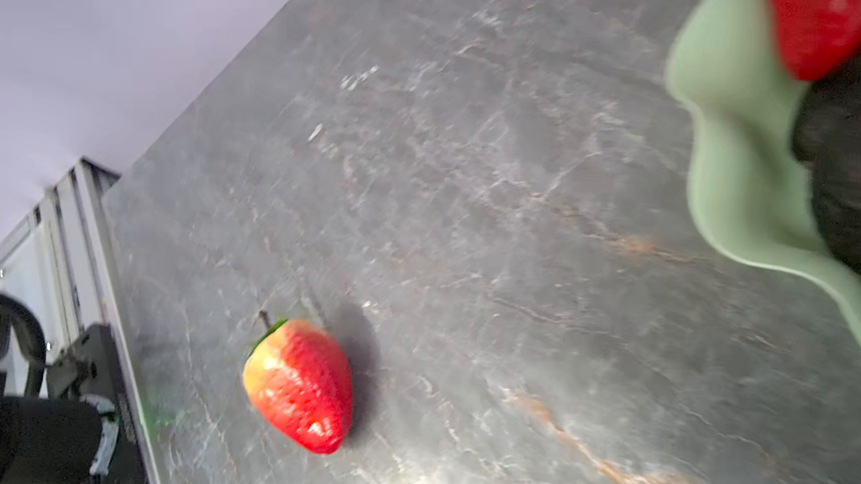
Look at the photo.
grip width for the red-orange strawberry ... 2.6 inches
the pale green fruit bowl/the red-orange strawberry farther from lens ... The red-orange strawberry
